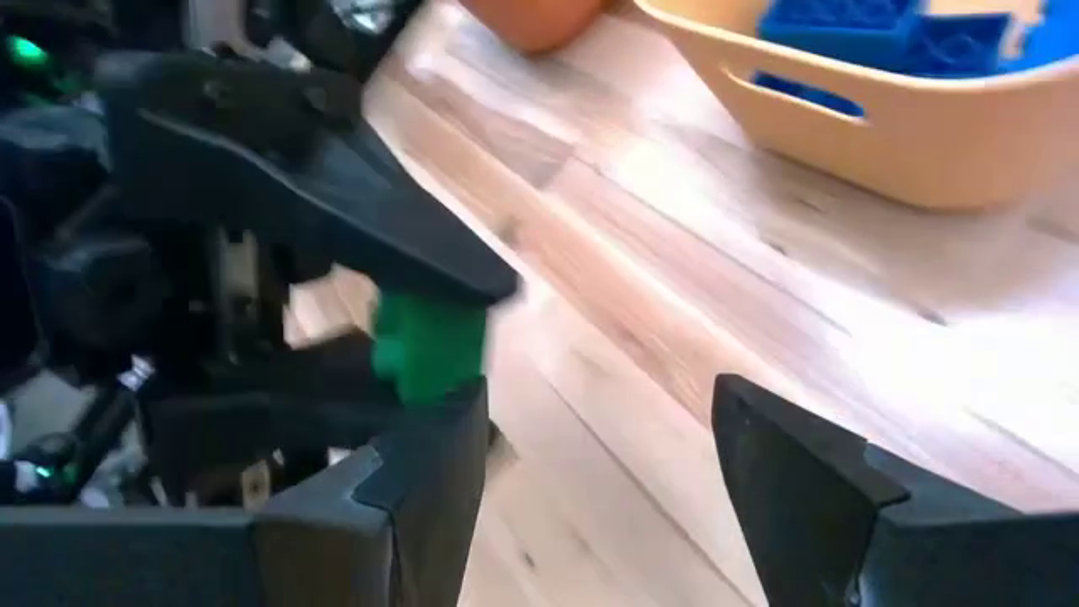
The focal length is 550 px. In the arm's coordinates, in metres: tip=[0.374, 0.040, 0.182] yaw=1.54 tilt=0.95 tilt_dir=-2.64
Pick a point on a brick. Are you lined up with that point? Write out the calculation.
Brick: at (429, 353)
Spot straight below the gripper: (807, 484)
Error right in the picture ≈ -0.033 m
Error up in the picture ≈ 0.012 m
Picture right, in the arm's axes = (cos(yaw), sin(yaw)) = (cos(1.54), sin(1.54)) = (0.031, 1.000)
Picture up, in the arm's axes = (-sin(yaw), cos(yaw)) = (-1.000, 0.031)
Move = error right × picture right + error up × picture up = -0.033 × (0.031, 1.000) + 0.012 × (-1.000, 0.031) = (-0.013, -0.033) m
New position = tip + move = (0.374, 0.040) + (-0.013, -0.033) = (0.361, 0.007) m
Distance to move = √((-0.013)² + (-0.033)²) = 0.035 m
Lined up (within 0.02 m)? 0.035 ≥ 0.02, so no
